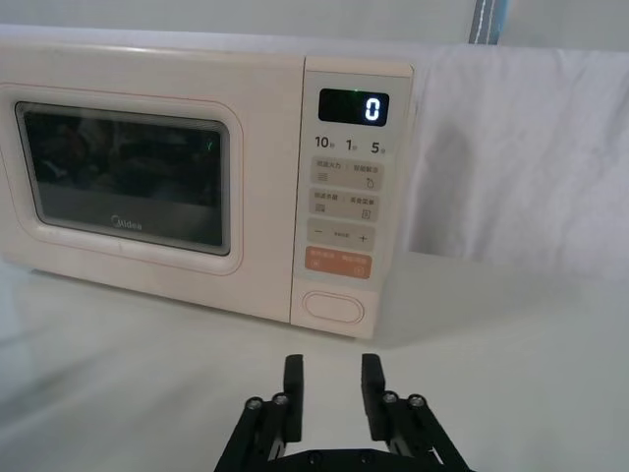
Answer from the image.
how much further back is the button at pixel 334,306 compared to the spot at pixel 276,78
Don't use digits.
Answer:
Six centimetres
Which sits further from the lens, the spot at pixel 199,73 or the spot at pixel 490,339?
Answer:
The spot at pixel 490,339
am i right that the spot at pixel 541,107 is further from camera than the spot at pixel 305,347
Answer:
Yep
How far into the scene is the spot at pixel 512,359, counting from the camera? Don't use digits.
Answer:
Thirty-seven centimetres
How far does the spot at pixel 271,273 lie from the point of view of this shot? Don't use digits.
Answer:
Thirty-six centimetres
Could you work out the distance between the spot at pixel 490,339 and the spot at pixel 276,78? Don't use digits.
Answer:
Thirty-three centimetres
